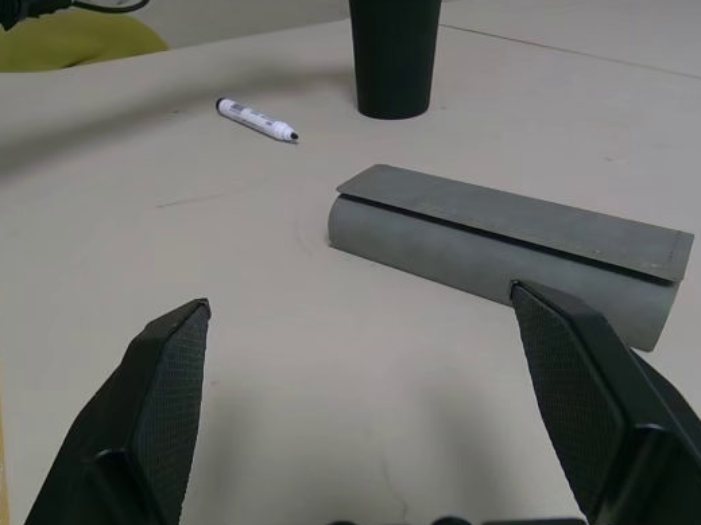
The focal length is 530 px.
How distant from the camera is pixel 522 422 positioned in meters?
0.188

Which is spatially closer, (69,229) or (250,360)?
(250,360)

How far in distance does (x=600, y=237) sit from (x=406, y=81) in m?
0.238

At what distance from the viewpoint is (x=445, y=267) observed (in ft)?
0.792

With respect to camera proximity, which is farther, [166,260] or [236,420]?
[166,260]

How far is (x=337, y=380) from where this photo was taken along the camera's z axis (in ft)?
0.660

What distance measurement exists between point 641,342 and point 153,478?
192mm

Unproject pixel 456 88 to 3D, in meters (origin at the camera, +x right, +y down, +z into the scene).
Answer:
(0.095, -0.157, 0.488)

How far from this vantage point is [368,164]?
0.358 m

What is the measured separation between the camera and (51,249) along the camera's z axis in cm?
27.5

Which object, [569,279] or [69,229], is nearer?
[569,279]

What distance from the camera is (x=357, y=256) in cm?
27.0

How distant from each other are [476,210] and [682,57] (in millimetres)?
457

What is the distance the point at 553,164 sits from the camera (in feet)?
1.159

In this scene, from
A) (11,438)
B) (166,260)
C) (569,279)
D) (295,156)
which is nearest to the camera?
(11,438)

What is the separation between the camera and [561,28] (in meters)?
0.668

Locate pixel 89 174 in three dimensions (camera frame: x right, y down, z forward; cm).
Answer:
(-17.8, -6.1, 35.4)

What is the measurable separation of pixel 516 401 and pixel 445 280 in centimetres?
6.9

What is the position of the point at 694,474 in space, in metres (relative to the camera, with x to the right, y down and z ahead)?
(0.047, 0.029, 0.073)

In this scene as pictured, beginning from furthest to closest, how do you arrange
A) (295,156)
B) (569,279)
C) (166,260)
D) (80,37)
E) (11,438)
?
(80,37) > (295,156) > (166,260) > (569,279) > (11,438)

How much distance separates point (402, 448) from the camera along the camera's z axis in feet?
0.584

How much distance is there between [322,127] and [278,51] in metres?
0.249

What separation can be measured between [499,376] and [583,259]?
5.6 centimetres
